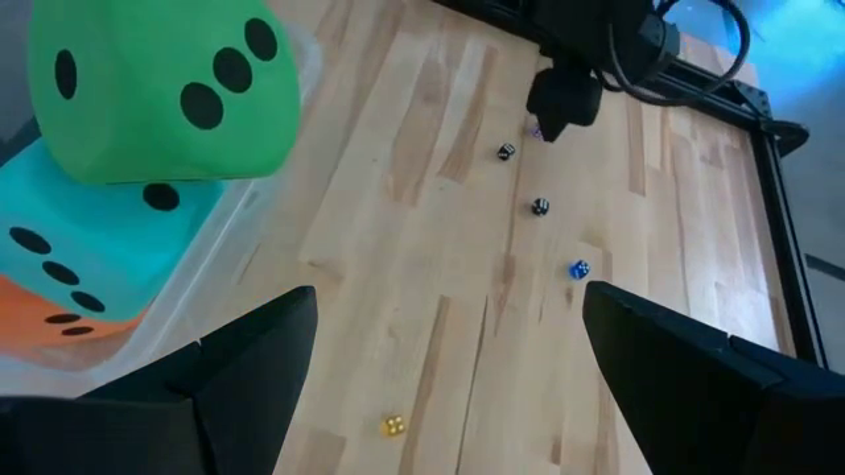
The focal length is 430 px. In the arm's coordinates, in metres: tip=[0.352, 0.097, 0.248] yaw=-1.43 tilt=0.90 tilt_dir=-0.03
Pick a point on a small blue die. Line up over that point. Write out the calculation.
Small blue die: at (578, 269)
Where the gripper would land: (366, 422)
Gap right in the picture ≈ 0.208 m
Gap up in the picture ≈ 0.149 m
Picture right, in the arm's axes = (cos(yaw), sin(yaw)) = (cos(-1.43), sin(-1.43)) = (0.140, -0.990)
Picture up, in the arm's axes = (-sin(yaw), cos(yaw)) = (0.990, 0.140)
Move = gap right * picture right + gap up * picture up = 0.208 * (0.140, -0.990) + 0.149 * (0.990, 0.140) = (0.177, -0.185) m
Goal = tip + move = (0.352, 0.097) + (0.177, -0.185) = (0.529, -0.088) m
Length of the move = sqrt(0.177^2 + (-0.185)^2) = 0.256 m
Lined up before the move (within 0.02 m)? 0.256 >= 0.02, so no
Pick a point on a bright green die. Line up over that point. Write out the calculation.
Bright green die: at (165, 87)
Where the gripper would land: (366, 422)
Gap right in the picture ≈ -0.094 m
Gap up in the picture ≈ 0.075 m
Picture right, in the arm's axes = (cos(yaw), sin(yaw)) = (cos(-1.43), sin(-1.43)) = (0.140, -0.990)
Picture up, in the arm's axes = (-sin(yaw), cos(yaw)) = (0.990, 0.140)
Move = gap right * picture right + gap up * picture up = -0.094 * (0.140, -0.990) + 0.075 * (0.990, 0.140) = (0.061, 0.104) m
Goal = tip + move = (0.352, 0.097) + (0.061, 0.104) = (0.413, 0.201) m
Length of the move = sqrt(0.061^2 + 0.104^2) = 0.121 m
Lined up before the move (within 0.02 m)? 0.121 >= 0.02, so no
